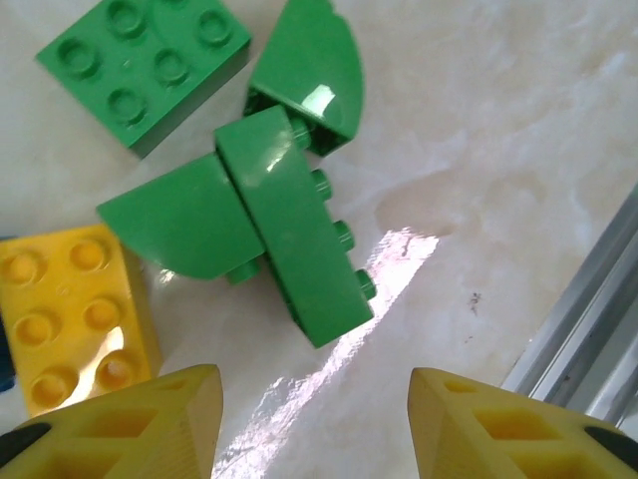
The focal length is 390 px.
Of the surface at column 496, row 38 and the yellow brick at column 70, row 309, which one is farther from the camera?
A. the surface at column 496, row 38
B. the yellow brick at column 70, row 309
A.
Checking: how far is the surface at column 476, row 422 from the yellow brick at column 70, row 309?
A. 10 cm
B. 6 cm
A.
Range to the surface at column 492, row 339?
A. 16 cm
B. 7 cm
A.
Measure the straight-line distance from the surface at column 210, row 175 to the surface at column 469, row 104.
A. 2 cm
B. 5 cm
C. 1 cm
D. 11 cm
D.
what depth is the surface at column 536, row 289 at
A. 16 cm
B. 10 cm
A.
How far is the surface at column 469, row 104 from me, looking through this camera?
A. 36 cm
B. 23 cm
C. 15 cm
C.
